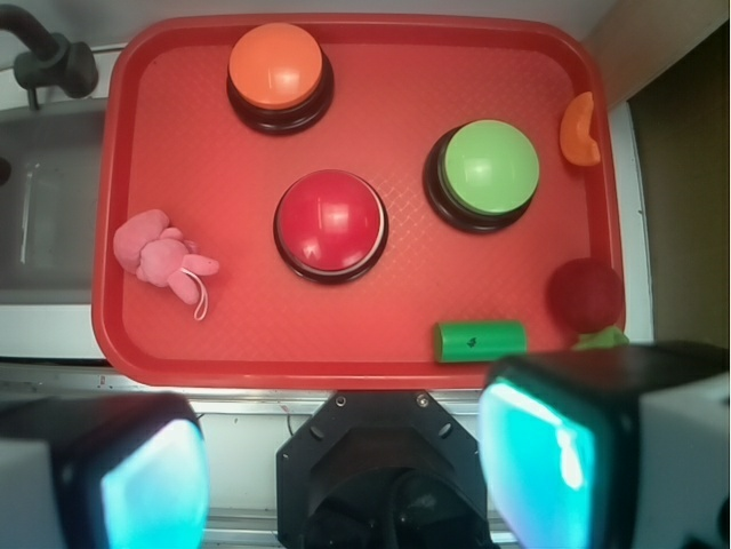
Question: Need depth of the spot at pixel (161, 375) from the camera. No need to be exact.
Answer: 27 centimeters.

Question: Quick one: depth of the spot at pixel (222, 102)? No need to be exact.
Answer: 30 centimeters.

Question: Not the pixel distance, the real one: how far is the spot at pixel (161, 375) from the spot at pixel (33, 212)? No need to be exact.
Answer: 18 centimeters.

